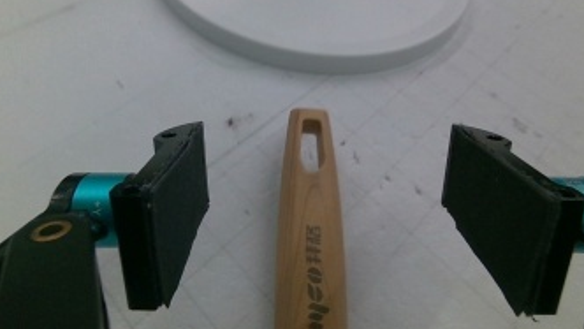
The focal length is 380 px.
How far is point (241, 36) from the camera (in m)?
0.20
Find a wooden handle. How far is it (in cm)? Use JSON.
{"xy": [310, 257], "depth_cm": 12.7}
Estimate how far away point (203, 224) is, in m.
0.15
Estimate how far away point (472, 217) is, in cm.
9.3
